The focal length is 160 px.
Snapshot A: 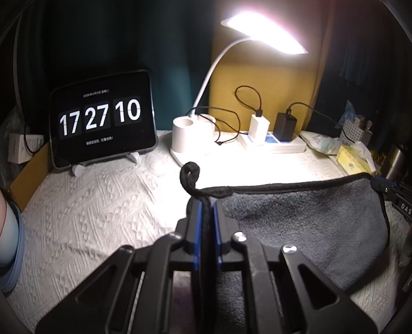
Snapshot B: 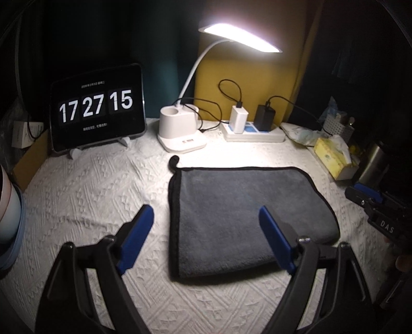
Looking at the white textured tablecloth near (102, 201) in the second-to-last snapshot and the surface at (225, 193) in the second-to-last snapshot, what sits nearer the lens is the surface at (225, 193) in the second-to-last snapshot.
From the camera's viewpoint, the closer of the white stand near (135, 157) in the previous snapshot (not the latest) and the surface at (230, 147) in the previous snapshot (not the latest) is the white stand near (135, 157) in the previous snapshot (not the latest).
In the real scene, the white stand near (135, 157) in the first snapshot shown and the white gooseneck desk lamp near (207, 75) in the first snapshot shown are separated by 0.217 m, point to point.
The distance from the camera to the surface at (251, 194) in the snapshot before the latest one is 0.139 m.
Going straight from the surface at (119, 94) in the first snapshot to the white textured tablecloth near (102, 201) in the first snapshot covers 0.221 m.
